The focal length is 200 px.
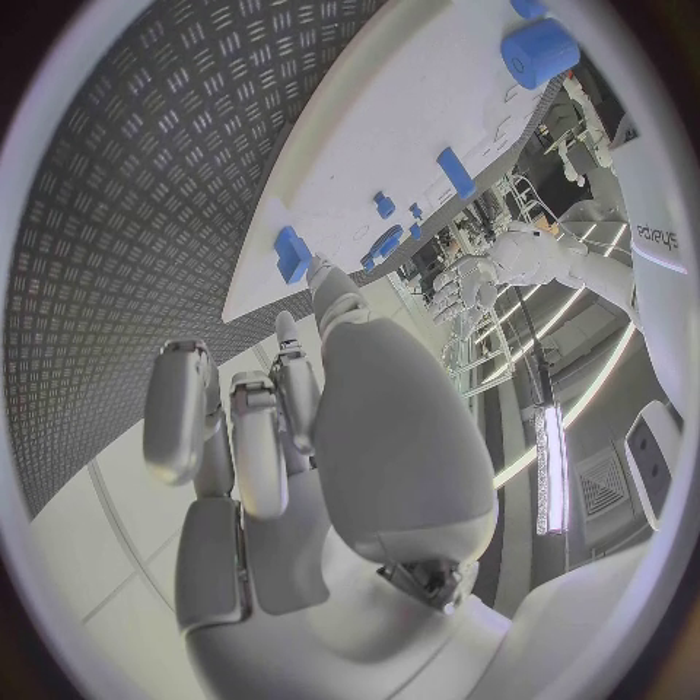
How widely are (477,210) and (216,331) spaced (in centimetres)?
105.5

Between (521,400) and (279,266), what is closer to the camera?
(279,266)

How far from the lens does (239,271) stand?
12.5cm

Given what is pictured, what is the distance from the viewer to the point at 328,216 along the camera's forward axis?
0.14m

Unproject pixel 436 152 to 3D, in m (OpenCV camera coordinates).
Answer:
(0.075, -0.128, 0.119)

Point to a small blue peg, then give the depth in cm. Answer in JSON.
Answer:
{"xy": [292, 255], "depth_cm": 11.8}

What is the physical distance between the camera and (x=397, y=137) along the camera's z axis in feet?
0.28

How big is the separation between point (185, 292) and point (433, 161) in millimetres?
209

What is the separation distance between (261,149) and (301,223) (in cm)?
5.8

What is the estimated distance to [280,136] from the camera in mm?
67

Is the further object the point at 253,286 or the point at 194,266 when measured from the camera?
the point at 253,286

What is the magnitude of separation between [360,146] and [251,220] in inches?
2.70

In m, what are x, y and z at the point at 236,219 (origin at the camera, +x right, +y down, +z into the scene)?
(-0.060, -0.059, 0.093)

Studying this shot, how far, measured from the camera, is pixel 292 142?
0.07 meters

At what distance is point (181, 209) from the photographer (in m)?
0.06

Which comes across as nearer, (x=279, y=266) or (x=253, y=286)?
(x=279, y=266)

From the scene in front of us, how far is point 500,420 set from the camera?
2.58m

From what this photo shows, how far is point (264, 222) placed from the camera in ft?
0.33
